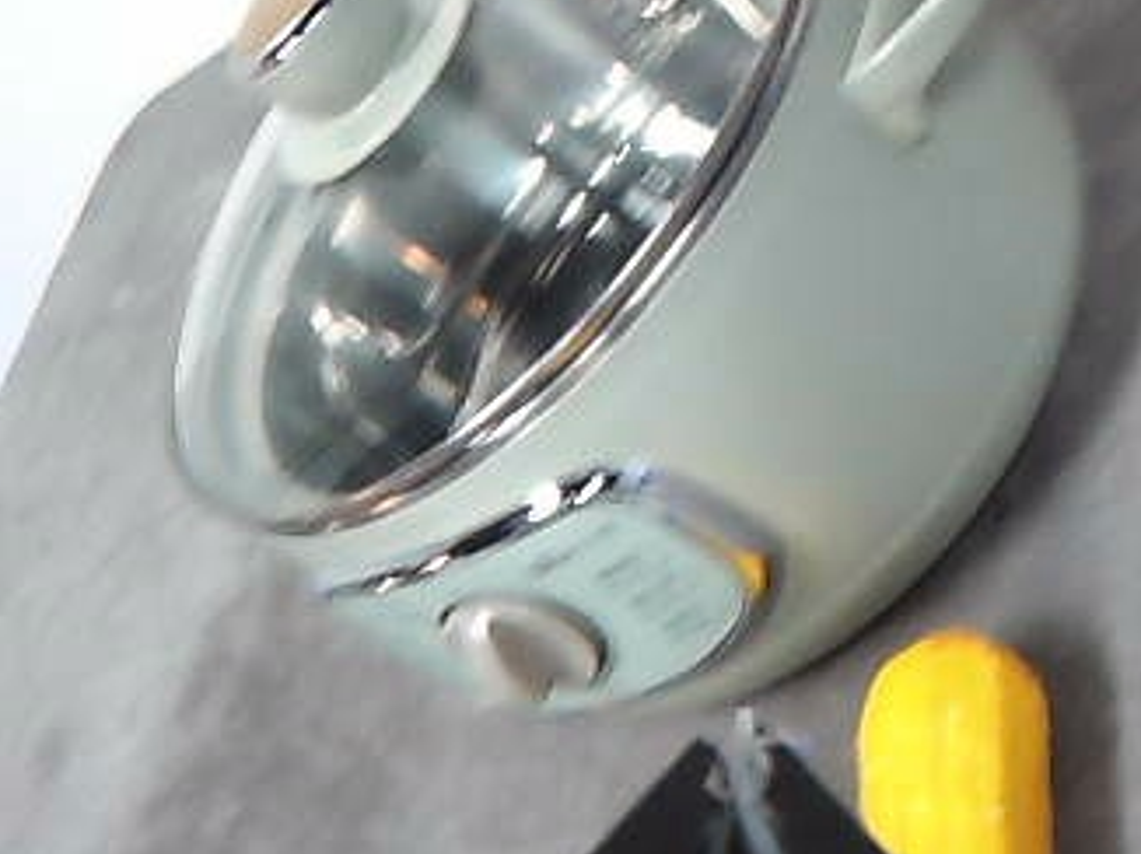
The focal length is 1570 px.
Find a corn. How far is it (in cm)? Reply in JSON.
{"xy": [960, 806], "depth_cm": 33.9}
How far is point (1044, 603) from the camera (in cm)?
40.0
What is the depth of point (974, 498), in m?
0.40
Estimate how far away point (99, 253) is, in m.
1.07
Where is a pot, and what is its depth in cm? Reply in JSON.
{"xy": [761, 337], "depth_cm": 34.7}
